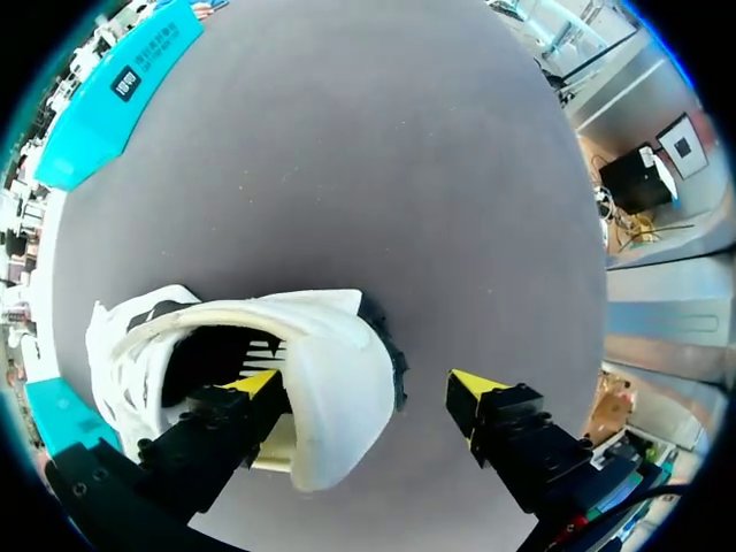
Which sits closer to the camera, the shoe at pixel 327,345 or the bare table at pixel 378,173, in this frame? shoe
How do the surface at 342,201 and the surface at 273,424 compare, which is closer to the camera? surface at 273,424
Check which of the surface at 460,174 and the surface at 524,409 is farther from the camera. surface at 460,174
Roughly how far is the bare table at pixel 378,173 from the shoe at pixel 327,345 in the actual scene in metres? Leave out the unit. 0.146
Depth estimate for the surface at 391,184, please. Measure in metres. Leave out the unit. 0.178
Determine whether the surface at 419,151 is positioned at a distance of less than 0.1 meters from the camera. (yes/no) No.
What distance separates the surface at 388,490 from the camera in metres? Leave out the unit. 0.160
